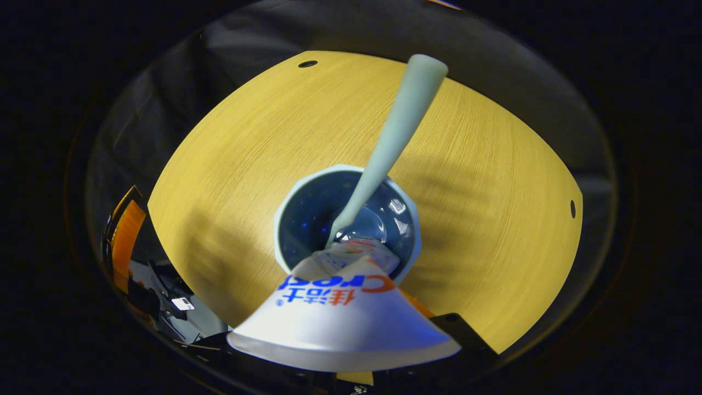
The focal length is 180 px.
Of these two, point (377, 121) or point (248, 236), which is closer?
point (248, 236)

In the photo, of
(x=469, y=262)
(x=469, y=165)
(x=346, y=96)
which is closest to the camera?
(x=469, y=262)

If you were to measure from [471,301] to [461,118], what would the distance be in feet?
1.109

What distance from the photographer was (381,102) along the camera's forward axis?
0.829ft

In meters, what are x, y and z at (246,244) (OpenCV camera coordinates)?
(-0.137, 0.064, 0.195)

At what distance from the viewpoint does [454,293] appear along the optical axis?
16.5 centimetres

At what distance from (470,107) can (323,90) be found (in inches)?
11.92

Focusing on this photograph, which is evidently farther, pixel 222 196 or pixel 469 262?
pixel 222 196

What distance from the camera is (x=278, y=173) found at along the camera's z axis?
22.0cm

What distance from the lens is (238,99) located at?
0.290 metres

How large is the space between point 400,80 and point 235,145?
355mm

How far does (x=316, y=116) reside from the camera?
0.247 meters

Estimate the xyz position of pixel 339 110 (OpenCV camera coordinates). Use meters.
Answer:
(-0.019, -0.167, 0.249)

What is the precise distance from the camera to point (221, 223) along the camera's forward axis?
8.06 inches

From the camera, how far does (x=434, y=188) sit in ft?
0.674

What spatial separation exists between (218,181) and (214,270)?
0.159m

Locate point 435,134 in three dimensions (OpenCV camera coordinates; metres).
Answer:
(0.129, -0.118, 0.230)

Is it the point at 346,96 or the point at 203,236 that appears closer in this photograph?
the point at 203,236

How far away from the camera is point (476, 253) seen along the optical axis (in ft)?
0.581

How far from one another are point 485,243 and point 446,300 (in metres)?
0.099

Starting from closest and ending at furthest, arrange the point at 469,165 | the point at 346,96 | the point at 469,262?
1. the point at 469,262
2. the point at 469,165
3. the point at 346,96

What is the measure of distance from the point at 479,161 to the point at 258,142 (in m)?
0.349

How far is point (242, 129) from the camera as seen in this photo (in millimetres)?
252
